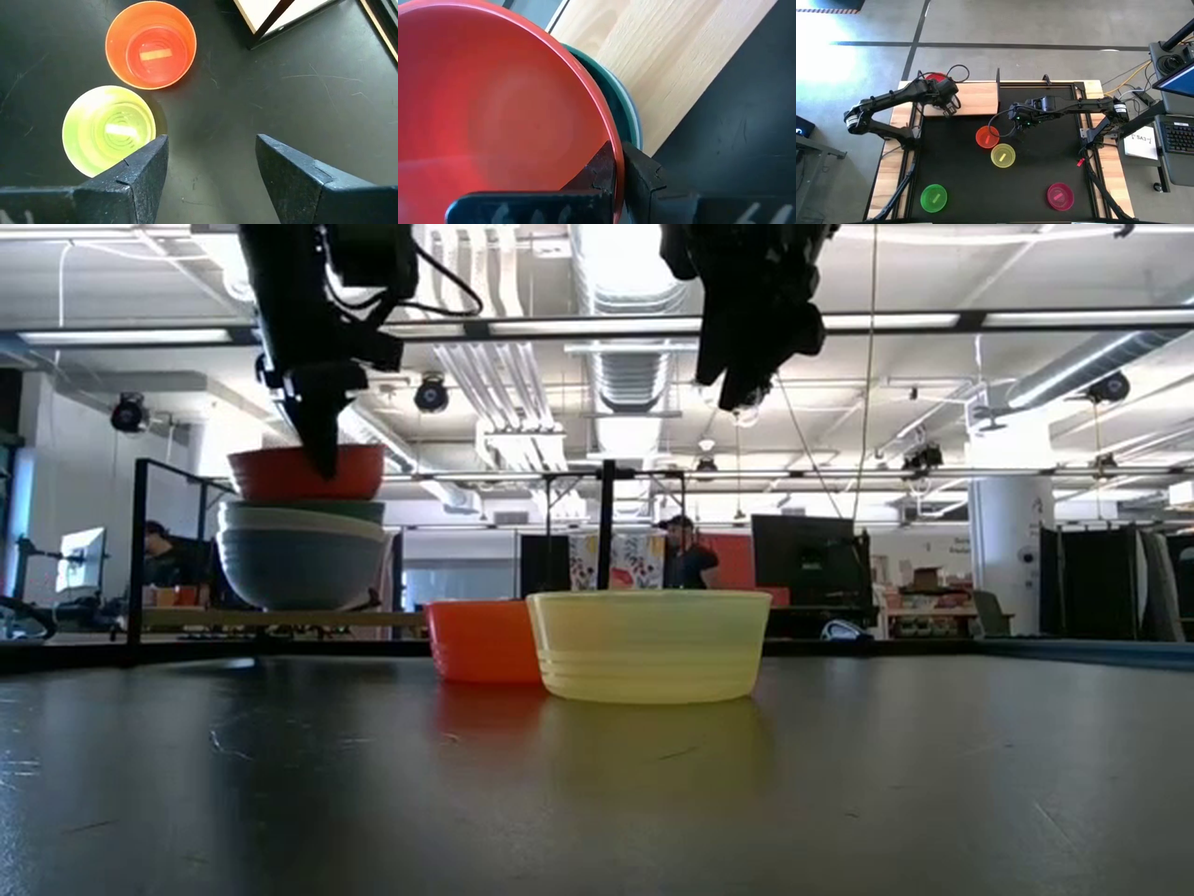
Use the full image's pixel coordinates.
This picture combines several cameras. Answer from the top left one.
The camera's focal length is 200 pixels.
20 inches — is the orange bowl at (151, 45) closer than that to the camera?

yes

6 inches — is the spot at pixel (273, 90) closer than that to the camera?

no

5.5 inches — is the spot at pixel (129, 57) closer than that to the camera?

no

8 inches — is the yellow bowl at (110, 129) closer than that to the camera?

no

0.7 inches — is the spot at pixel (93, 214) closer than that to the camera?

no

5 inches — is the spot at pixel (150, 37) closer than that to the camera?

no

